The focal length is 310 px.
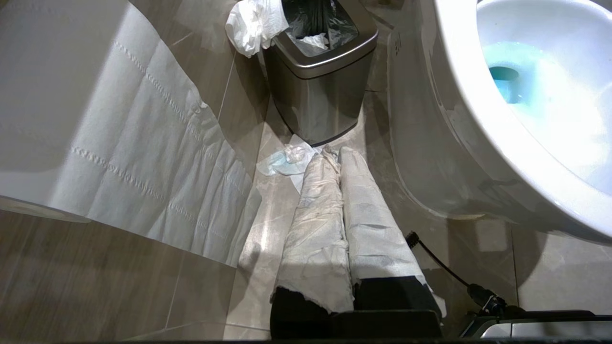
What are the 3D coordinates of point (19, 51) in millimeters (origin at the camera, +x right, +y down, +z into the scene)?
(-118, -52, 124)

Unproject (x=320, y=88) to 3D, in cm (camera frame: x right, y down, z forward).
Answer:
(2.2, -17.2, 59.5)

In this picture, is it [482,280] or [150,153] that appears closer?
[150,153]

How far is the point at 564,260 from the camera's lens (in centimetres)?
67.9

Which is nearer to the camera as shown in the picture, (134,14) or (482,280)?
(134,14)

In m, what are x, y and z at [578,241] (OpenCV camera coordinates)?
(0.611, 0.143, 0.696)

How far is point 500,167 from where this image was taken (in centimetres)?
33.7

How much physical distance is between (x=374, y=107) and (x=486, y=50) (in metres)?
0.339

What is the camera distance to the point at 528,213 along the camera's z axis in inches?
14.12

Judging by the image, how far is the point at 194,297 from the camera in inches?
19.62

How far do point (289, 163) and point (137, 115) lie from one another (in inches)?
25.15

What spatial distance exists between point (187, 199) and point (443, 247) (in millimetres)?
630

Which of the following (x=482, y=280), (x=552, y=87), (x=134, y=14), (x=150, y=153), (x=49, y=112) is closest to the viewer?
(x=49, y=112)

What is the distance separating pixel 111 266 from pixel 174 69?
0.706 ft

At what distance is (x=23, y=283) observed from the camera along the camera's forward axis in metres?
0.209

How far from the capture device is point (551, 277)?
0.668 m

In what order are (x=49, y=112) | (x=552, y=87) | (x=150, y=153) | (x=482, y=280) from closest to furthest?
(x=49, y=112)
(x=150, y=153)
(x=552, y=87)
(x=482, y=280)

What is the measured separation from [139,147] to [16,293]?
0.147 m

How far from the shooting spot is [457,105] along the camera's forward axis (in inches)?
14.57

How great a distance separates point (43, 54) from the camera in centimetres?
12.7

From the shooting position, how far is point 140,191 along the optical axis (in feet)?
0.571

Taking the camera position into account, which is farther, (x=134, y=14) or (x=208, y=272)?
(x=208, y=272)

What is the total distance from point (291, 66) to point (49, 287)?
45.4 centimetres
